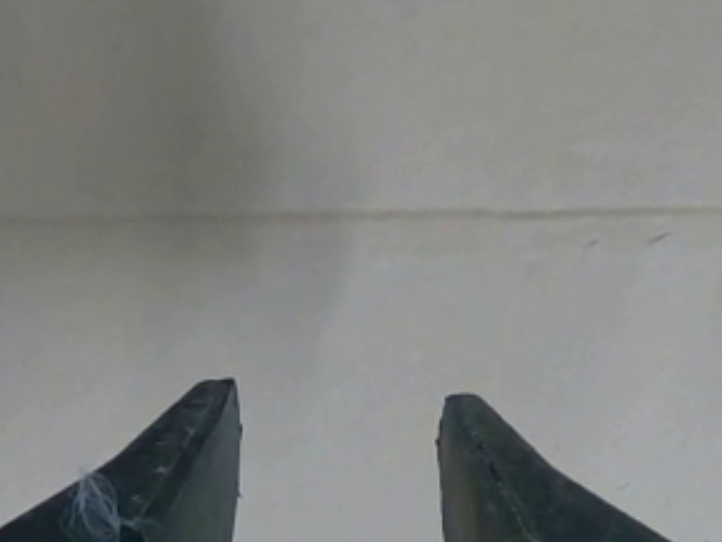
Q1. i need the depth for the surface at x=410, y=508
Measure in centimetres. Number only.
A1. 22.3

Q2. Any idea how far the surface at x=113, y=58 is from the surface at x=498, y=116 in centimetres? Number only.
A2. 7.5

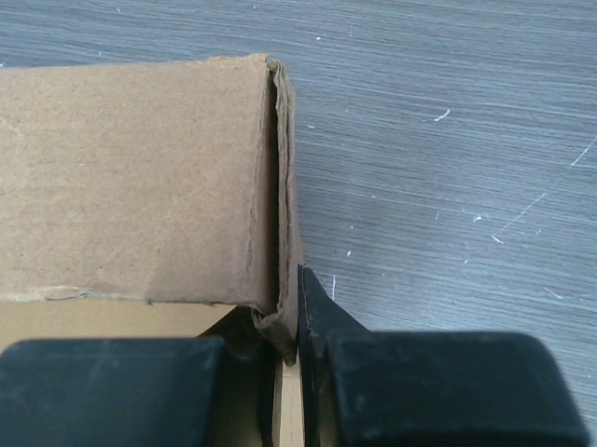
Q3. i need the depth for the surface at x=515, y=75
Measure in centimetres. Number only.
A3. 24.1

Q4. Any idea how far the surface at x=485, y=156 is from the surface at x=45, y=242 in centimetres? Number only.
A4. 24.8

